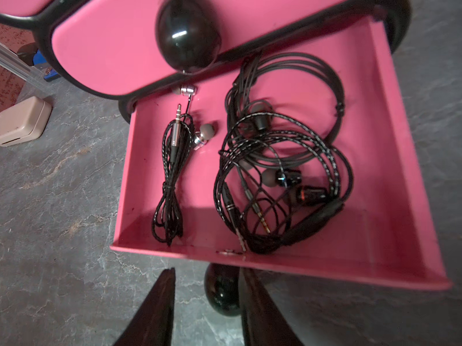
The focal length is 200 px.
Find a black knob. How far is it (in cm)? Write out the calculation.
Location: (187, 30)
Opposite edges: (156, 37), (220, 37)
Size in pixels = 220 - 156 = 64 px
Actual size ≈ 2.8 cm
Distance = focal length · actual size / size in pixels = 200 · 2.8 / 64 = 8.8 cm
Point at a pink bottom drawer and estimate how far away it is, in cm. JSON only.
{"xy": [376, 245], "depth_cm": 9.9}
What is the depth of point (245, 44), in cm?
10.6
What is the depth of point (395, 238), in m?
0.092
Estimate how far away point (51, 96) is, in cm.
39.2
